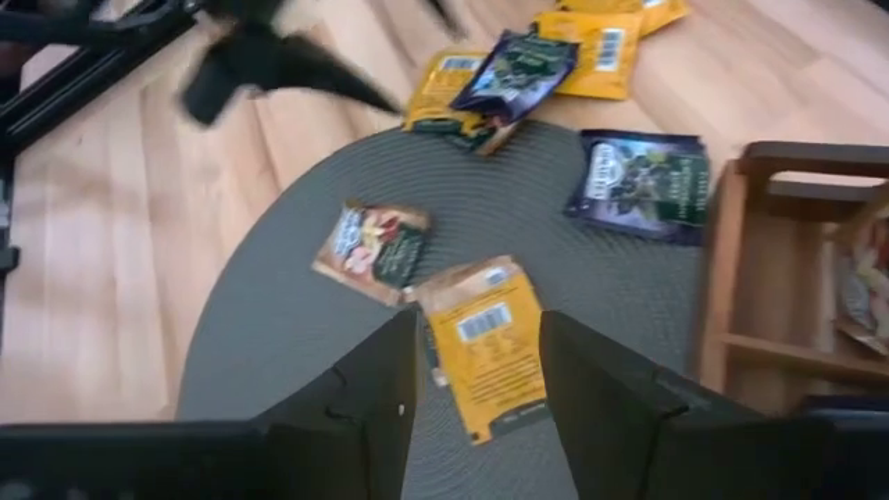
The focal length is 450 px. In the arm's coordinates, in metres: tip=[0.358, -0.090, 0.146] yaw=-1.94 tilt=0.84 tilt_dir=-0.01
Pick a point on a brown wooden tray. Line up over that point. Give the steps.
Brown wooden tray: pixel (775, 354)
Spot straight below the gripper: (565, 394)
Error right in the picture ~ 0.088 m
Error up in the picture ~ 0.007 m
Picture right, in the arm's axes = (cos(yaw), sin(yaw)) = (cos(-1.94), sin(-1.94)) = (-0.361, -0.933)
Picture up, in the arm's axes = (-sin(yaw), cos(yaw)) = (0.933, -0.361)
Move = error right * picture right + error up * picture up = 0.088 * (-0.361, -0.933) + 0.007 * (0.933, -0.361) = (-0.025, -0.085) m
Goal = tip + move = (0.358, -0.090) + (-0.025, -0.085) = (0.333, -0.175) m
Length of the move = sqrt((-0.025)**2 + (-0.085)**2) = 0.089 m
Lined up before moving (within 0.02 m)? 0.089 >= 0.02, so no
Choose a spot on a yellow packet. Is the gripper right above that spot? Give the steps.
Yellow packet: pixel (477, 299)
Spot straight below the gripper: (565, 394)
Error right in the picture ~ -0.042 m
Error up in the picture ~ 0.053 m
Picture right, in the arm's axes = (cos(yaw), sin(yaw)) = (cos(-1.94), sin(-1.94)) = (-0.361, -0.933)
Picture up, in the arm's axes = (-sin(yaw), cos(yaw)) = (0.933, -0.361)
Move = error right * picture right + error up * picture up = -0.042 * (-0.361, -0.933) + 0.053 * (0.933, -0.361) = (0.065, 0.020) m
Goal = tip + move = (0.358, -0.090) + (0.065, 0.020) = (0.423, -0.070) m
Length of the move = sqrt(0.065**2 + 0.020**2) = 0.068 m
Lined up (within 0.02 m)? 0.068 >= 0.02, so no
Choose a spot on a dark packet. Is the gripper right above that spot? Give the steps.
Dark packet: pixel (643, 189)
Spot straight below the gripper: (565, 394)
Error right in the picture ~ 0.056 m
Error up in the picture ~ 0.105 m
Picture right, in the arm's axes = (cos(yaw), sin(yaw)) = (cos(-1.94), sin(-1.94)) = (-0.361, -0.933)
Picture up, in the arm's axes = (-sin(yaw), cos(yaw)) = (0.933, -0.361)
Move = error right * picture right + error up * picture up = 0.056 * (-0.361, -0.933) + 0.105 * (0.933, -0.361) = (0.078, -0.090) m
Goal = tip + move = (0.358, -0.090) + (0.078, -0.090) = (0.436, -0.180) m
Length of the move = sqrt(0.078**2 + (-0.090)**2) = 0.119 m
Lined up (within 0.02 m)? 0.119 >= 0.02, so no
